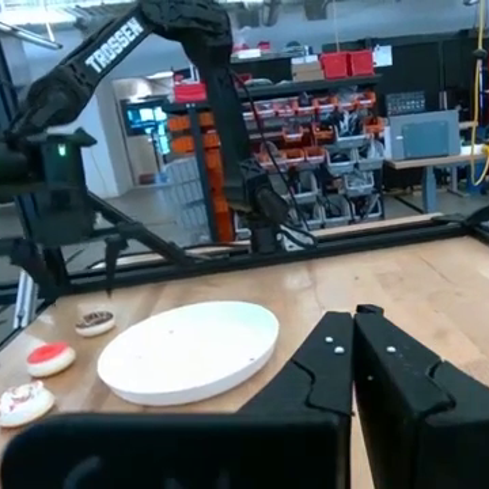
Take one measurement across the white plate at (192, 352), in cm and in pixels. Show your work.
Physical size ≈ 18.1 cm
Opposite edges: (102, 378), (277, 328)
Apparent size = √((277 - 102)² + (378 - 328)²) = 182 px
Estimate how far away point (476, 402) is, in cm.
6.0
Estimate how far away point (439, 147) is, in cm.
210.6
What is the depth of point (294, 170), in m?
2.09
